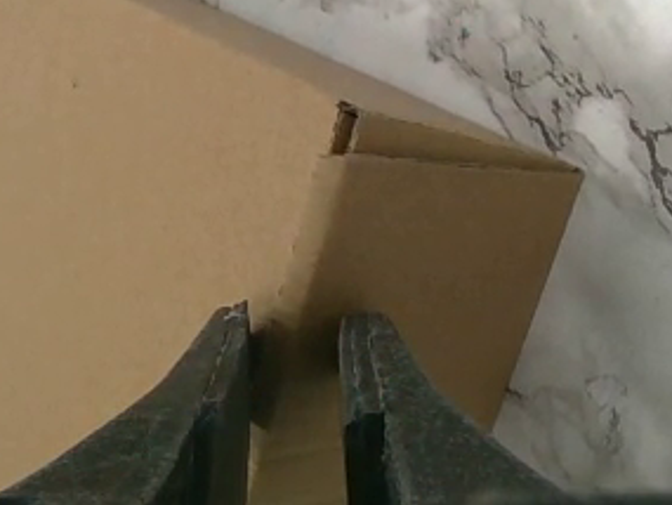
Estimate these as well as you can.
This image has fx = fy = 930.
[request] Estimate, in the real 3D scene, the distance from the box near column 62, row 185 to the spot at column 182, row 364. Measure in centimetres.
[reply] About 10.3 centimetres.
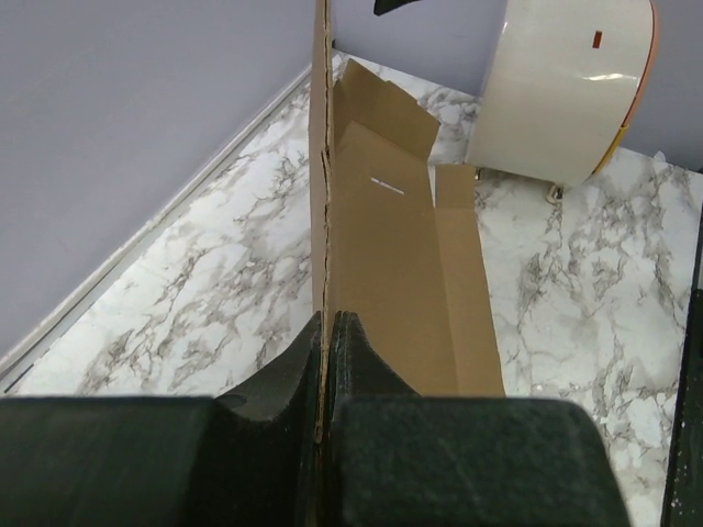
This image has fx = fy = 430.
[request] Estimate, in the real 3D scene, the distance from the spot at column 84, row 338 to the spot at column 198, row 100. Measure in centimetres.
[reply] About 36.9 centimetres.
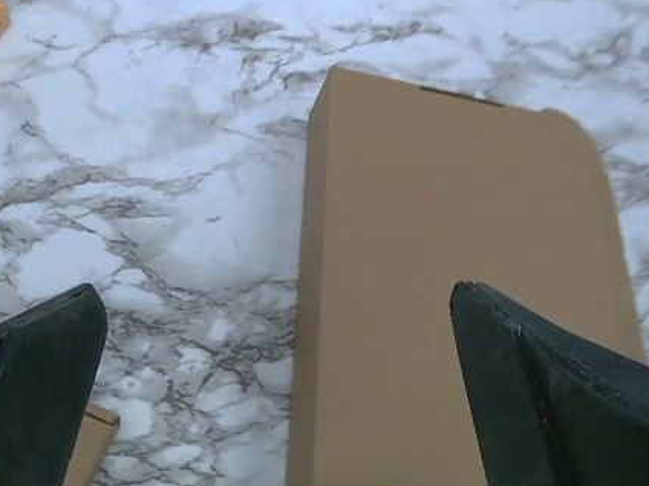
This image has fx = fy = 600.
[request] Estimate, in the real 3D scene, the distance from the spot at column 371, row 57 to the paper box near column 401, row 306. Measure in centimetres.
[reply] About 23.9 centimetres.
